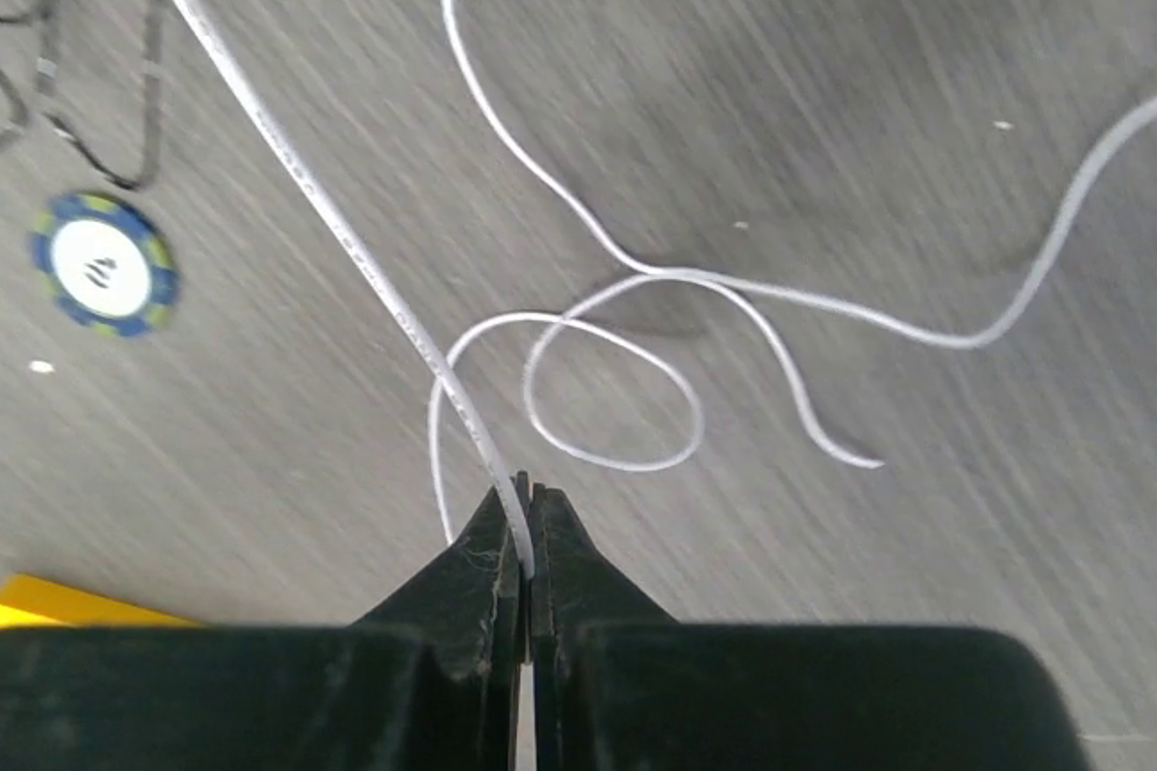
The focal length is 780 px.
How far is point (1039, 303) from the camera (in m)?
0.18
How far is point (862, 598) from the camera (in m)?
0.23
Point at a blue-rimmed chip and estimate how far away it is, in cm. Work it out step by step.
Position in the image: (104, 263)
Endpoints: (68, 193), (142, 334)
Size in pixels = √((142 − 68)² + (334 − 193)²) = 159 px
True size ≈ 4.0 cm
Depth = focal length × true size / size in pixels = 780 × 4.0 / 159 = 19.6 cm
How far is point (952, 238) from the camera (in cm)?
17.7
